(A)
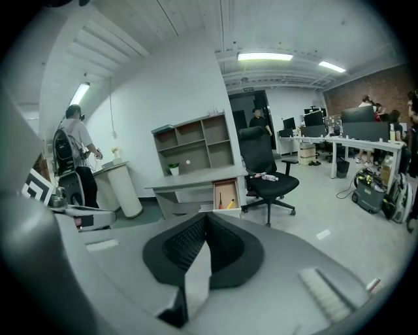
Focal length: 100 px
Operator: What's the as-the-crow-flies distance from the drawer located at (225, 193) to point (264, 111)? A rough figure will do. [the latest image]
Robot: My estimate is 3.7 metres.
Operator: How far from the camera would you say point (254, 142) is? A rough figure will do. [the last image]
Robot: 1.3 metres.
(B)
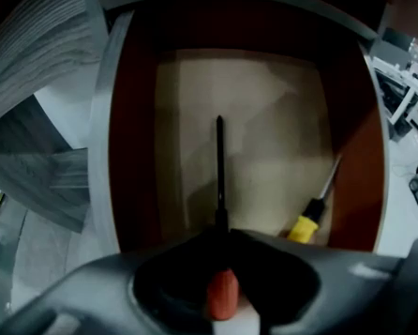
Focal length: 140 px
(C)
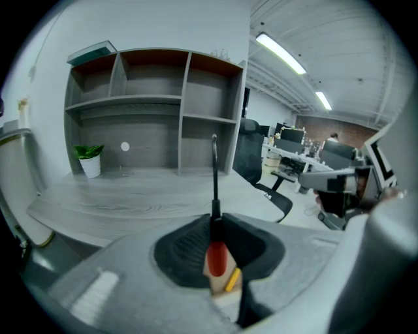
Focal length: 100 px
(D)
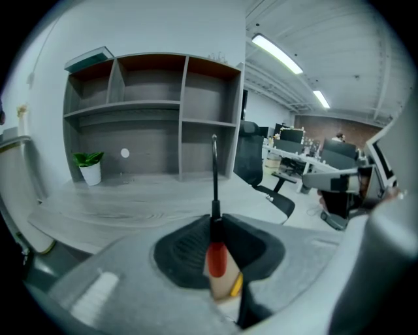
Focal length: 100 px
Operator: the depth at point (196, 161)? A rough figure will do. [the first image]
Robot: I'd estimate 1.2 metres.
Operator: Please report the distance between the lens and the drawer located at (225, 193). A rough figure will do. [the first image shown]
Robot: Close to 0.8 metres.
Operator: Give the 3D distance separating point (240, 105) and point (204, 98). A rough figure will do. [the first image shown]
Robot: It's about 3.0 metres.
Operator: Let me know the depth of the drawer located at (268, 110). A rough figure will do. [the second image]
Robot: Roughly 0.1 metres from the viewpoint.
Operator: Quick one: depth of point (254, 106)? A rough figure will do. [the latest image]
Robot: I'd estimate 3.0 metres.
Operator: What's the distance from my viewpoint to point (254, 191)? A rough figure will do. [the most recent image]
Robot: 0.4 metres.
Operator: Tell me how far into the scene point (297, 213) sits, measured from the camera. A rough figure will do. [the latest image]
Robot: 1.1 metres from the camera.
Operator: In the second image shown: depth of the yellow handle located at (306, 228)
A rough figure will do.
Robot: 0.1 metres.
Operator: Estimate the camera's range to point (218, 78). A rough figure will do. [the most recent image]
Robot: It's 0.4 metres away.
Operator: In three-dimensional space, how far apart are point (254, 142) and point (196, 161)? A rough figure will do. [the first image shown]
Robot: ~0.9 metres
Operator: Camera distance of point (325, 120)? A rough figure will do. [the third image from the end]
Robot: Somewhere near 0.1 metres.
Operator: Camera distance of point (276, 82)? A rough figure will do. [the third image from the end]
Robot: About 0.1 metres.
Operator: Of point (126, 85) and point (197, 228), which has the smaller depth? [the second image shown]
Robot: Point (126, 85) is closer.
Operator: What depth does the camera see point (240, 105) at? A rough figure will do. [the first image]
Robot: 3.3 metres.
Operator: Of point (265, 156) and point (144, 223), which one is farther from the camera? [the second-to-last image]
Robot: The farther one is point (265, 156).
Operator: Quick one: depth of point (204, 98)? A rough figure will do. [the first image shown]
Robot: I'd estimate 1.0 metres.
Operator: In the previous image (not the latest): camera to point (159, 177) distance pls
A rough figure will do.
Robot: 0.4 metres or so.
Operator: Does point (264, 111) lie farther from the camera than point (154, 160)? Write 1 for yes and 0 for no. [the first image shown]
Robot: 1
